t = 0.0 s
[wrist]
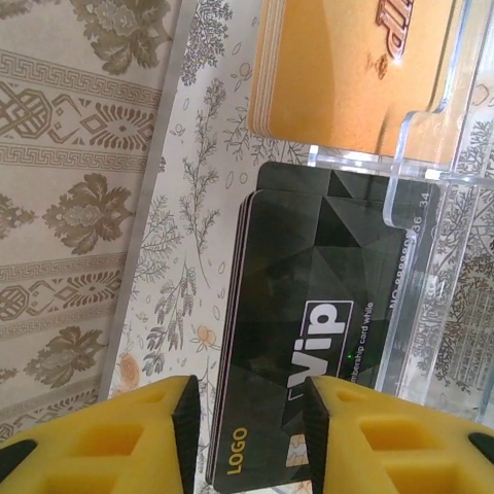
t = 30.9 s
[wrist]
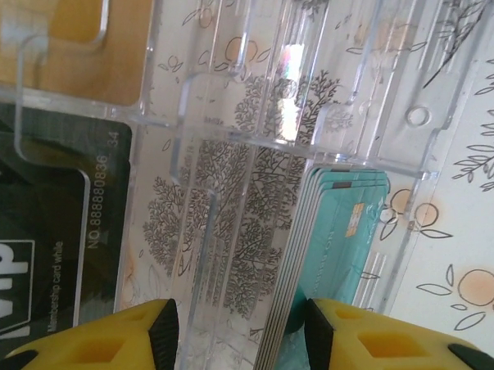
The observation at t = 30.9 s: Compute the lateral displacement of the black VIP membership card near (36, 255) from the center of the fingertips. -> Left: 5.3 centimetres
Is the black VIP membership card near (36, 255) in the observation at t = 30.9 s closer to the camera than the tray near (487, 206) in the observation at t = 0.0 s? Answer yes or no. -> Yes
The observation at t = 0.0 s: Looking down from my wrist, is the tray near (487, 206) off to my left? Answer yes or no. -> No
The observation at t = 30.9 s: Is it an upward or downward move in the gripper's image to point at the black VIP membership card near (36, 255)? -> Up
